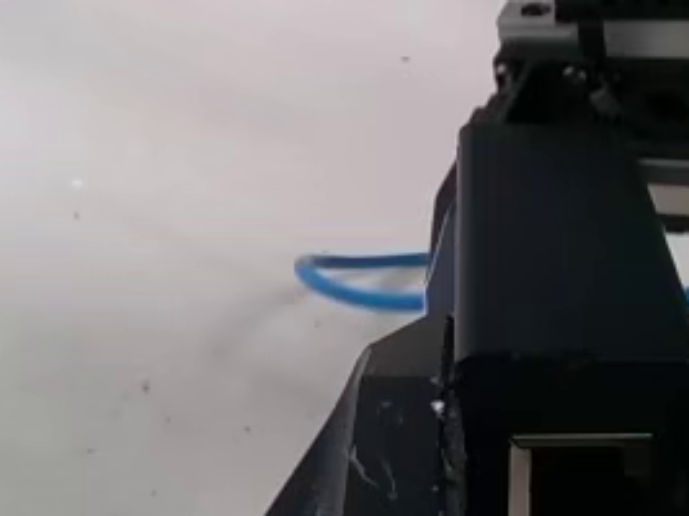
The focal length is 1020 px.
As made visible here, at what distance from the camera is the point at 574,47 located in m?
0.172

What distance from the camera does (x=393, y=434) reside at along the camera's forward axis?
0.073m

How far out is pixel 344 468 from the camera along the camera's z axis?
70 millimetres

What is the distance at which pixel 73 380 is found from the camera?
30.3 cm

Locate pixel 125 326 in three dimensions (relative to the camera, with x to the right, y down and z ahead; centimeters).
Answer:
(-6.8, 2.2, 32.6)

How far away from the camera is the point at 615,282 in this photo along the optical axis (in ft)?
0.276

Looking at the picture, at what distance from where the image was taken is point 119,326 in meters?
0.326

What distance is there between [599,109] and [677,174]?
0.019 m

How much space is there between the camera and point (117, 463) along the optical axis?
0.937ft

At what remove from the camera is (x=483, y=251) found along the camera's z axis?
90mm

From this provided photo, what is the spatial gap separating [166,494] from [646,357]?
0.742 ft

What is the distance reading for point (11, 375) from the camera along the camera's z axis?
0.298 metres

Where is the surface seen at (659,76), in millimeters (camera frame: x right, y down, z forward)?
(54, -31, 170)

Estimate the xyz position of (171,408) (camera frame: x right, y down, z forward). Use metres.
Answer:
(-0.050, 0.045, 0.307)

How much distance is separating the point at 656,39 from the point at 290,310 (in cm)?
21.2
